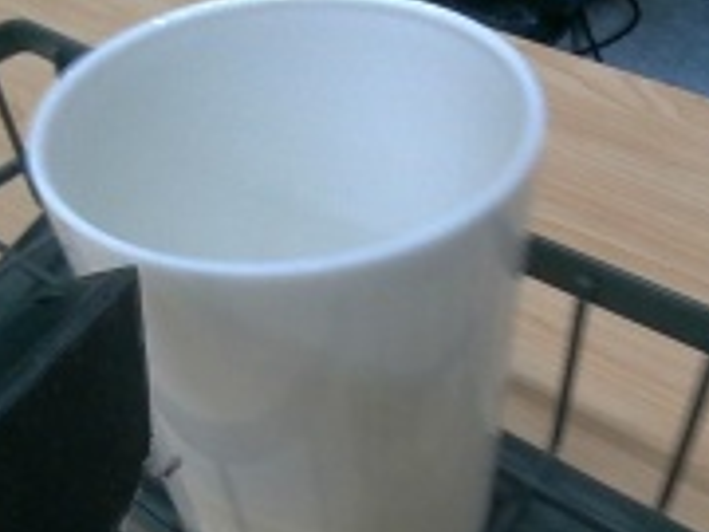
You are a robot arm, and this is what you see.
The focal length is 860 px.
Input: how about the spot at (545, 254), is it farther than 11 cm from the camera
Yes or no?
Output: Yes.
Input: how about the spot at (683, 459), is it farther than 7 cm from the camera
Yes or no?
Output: Yes.
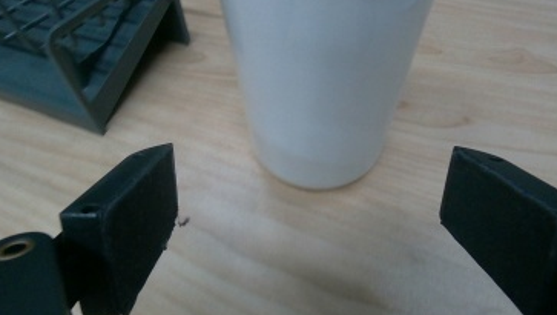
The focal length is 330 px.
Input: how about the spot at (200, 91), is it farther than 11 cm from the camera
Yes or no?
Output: Yes.
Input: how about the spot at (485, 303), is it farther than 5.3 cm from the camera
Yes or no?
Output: Yes.
